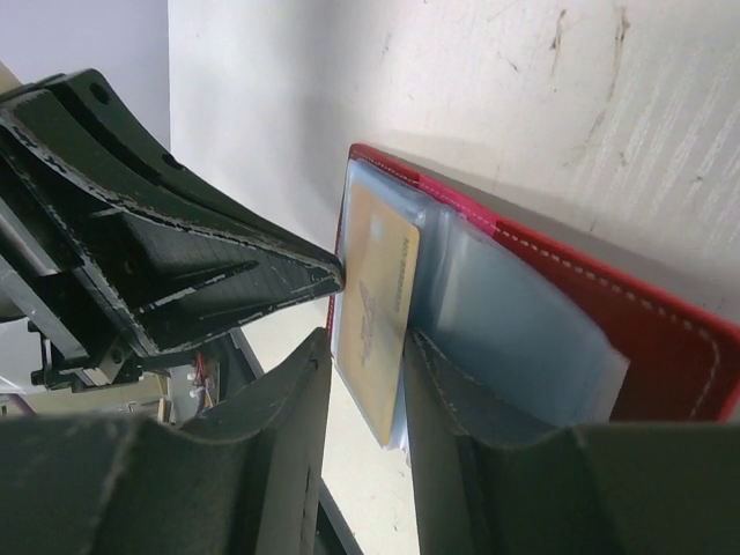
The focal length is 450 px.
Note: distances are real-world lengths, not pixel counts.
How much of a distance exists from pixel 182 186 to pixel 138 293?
0.044 meters

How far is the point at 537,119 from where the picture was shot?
0.116 m

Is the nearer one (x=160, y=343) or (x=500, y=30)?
(x=500, y=30)

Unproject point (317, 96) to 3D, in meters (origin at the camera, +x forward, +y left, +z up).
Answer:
(0.222, 0.027, 0.092)

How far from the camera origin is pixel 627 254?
9.9cm

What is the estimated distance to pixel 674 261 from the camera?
90 millimetres

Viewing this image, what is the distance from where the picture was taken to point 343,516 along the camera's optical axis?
0.241 metres

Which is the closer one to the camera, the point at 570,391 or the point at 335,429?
the point at 570,391

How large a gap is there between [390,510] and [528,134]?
0.163m

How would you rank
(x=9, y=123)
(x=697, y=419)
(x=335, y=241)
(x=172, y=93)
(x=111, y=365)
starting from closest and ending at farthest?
(x=697, y=419)
(x=9, y=123)
(x=111, y=365)
(x=335, y=241)
(x=172, y=93)

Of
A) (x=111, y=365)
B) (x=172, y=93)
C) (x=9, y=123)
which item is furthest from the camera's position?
(x=172, y=93)

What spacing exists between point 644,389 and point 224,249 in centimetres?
14.1

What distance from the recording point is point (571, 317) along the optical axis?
0.105 m

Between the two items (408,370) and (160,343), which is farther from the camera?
(160,343)

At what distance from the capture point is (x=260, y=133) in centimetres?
29.6

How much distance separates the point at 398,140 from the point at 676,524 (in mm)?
155

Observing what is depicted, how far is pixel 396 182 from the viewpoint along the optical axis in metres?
0.159

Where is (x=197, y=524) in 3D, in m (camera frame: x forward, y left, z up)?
(0.042, 0.016, -0.023)

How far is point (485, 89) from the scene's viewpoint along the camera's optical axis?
0.426 feet

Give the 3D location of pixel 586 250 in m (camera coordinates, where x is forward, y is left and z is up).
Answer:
(0.107, -0.051, 0.008)

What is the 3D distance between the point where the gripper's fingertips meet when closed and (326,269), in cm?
4.2

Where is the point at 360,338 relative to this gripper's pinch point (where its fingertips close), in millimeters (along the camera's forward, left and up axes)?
(29, 3, -4)

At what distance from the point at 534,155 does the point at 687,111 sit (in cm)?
3.6

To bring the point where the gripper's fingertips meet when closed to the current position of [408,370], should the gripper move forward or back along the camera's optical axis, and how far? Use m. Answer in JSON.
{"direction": "back", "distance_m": 0.029}

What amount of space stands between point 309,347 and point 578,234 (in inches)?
2.91

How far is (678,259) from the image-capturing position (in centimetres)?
9.0

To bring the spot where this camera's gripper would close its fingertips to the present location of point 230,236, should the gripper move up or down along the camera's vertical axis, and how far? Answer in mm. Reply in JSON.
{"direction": "up", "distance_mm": 35}
